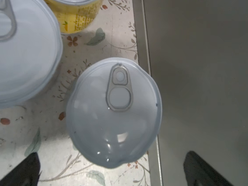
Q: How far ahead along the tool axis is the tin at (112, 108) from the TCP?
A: ~1.0 in
